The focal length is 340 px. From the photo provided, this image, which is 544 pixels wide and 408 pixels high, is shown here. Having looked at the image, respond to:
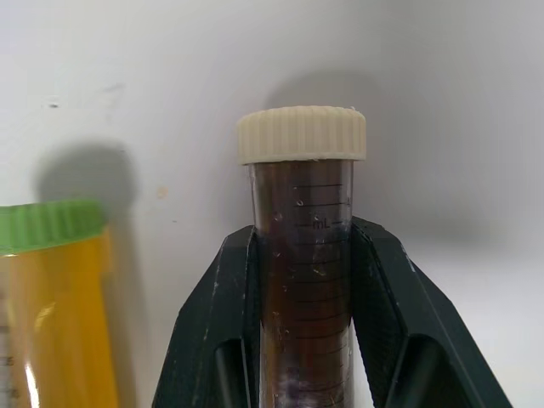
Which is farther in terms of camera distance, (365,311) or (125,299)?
(125,299)

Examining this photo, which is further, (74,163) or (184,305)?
(74,163)

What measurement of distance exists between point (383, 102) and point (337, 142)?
3.6 centimetres

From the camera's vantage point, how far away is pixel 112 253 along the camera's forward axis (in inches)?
4.44

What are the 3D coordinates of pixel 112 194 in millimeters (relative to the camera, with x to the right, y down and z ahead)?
(-52, -3, 112)

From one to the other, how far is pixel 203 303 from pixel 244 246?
0.02 m

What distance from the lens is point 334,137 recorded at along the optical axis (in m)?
0.07

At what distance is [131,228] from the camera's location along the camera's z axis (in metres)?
0.11

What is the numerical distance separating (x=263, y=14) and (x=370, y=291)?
86 millimetres

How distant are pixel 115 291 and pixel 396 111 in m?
0.11

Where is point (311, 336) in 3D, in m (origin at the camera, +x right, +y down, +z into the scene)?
(0.010, 0.032, 0.081)

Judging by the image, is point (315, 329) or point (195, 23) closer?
point (315, 329)

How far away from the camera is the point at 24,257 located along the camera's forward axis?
89 mm

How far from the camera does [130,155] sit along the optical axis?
0.11m

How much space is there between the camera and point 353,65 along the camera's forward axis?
102mm

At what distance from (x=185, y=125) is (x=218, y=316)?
67 millimetres

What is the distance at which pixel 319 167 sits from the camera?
0.08 m

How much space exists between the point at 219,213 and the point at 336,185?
0.04 meters

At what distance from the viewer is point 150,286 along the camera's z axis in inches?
4.44

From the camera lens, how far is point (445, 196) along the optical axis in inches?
4.02

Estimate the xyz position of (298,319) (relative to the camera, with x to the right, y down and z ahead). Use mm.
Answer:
(7, 28, 80)
